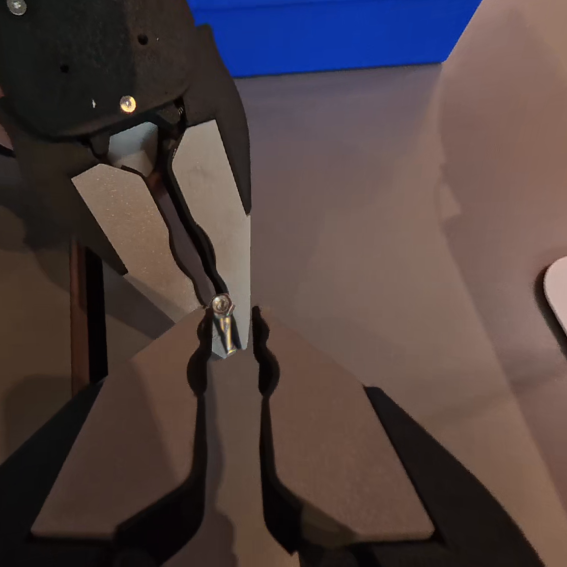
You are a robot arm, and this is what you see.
Question: How far is point (9, 448) from me, looking through this camera? Reply in plain English.
Answer: The distance between the camera and point (9, 448) comes out to 0.178 metres.

Question: Estimate how far from the lens point (344, 51) is. Reply in plain English.
Answer: Seen from the camera, point (344, 51) lies at a depth of 0.351 metres.

Question: What's the distance to point (116, 400) from the camera position? Reply in plain English.
Answer: The distance from the camera to point (116, 400) is 0.082 metres.

Question: how much further is point (503, 263) than point (213, 391) from the cam
Reply in plain English.
Answer: Relative to point (213, 391), point (503, 263) is further back by 0.072 metres.

Question: Estimate the distance from the camera to point (409, 204). Reply in plain English.
Answer: The estimated depth of point (409, 204) from the camera is 0.300 metres.

Question: What's the z-distance of point (452, 202) from the camera? Reply in plain English.
Answer: The depth of point (452, 202) is 0.305 metres.

Question: Estimate how far point (213, 391) lies from point (409, 204) in the physical scene. Reply in plain English.
Answer: The vector from point (409, 204) to point (213, 391) has a length of 0.189 metres.

